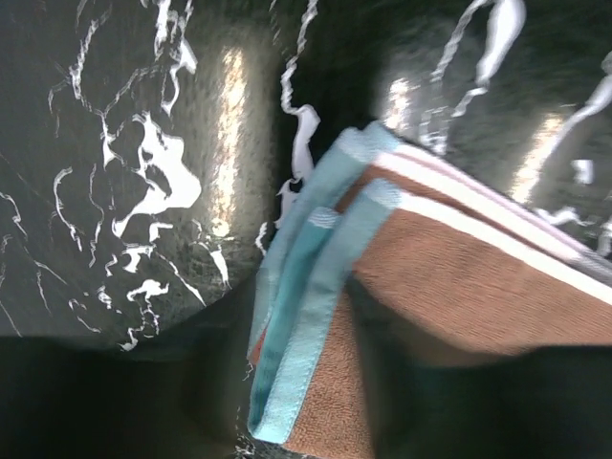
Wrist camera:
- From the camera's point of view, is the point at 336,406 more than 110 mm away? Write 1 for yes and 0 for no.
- 1
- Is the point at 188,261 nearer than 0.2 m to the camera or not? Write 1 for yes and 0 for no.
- 1
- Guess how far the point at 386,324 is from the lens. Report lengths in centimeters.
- 9.0 cm or so.
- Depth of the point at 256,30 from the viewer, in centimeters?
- The depth is 12.4 cm.
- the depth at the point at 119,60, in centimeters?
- It's about 13.0 cm away.
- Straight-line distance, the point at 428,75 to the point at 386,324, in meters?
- Straight line: 0.089 m.
